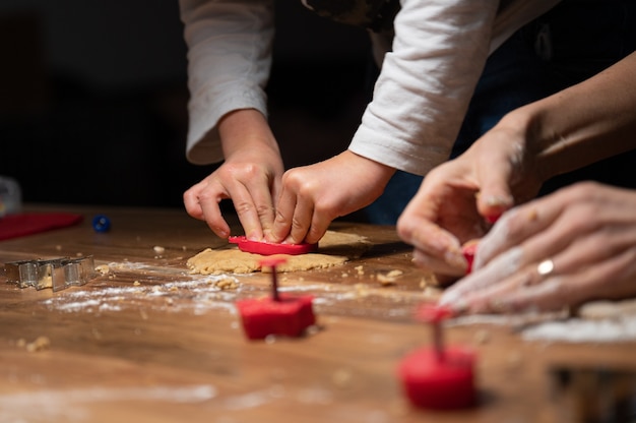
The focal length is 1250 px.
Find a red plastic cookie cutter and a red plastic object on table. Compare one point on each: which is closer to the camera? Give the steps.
Red plastic cookie cutter: pixel (271, 246), depth ~ 110.0 cm
Red plastic object on table: pixel (438, 369), depth ~ 74.0 cm
Comparison: 74.0 < 110.0
Closer: red plastic object on table
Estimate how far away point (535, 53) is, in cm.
117.5
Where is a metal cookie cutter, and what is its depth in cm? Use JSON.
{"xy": [51, 273], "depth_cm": 105.0}
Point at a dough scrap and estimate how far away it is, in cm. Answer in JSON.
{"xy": [308, 261], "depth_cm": 106.5}
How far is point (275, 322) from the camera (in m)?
0.856
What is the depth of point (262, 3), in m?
1.338
